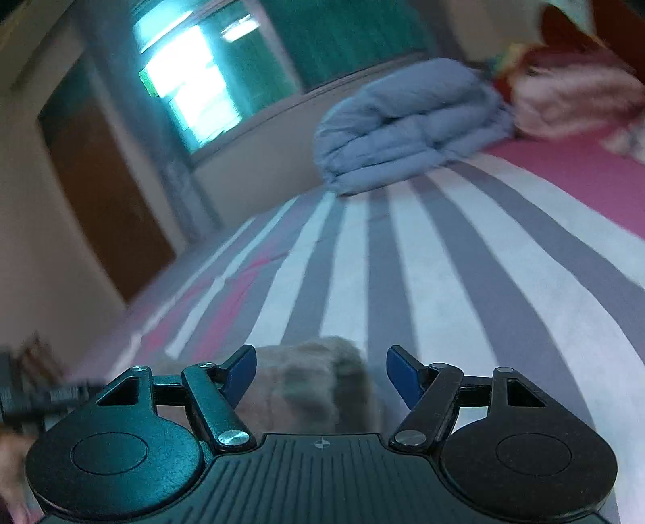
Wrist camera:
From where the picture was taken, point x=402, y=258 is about 36 centimeters away.
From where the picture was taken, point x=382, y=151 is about 69 centimeters away.
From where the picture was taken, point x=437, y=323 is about 24 centimeters away.
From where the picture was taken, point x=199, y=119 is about 156 centimeters away.
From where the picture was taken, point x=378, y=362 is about 24 centimeters away.
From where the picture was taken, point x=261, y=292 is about 48 centimeters away.
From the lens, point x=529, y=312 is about 20 centimeters away.
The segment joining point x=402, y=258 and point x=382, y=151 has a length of 44 centimeters.
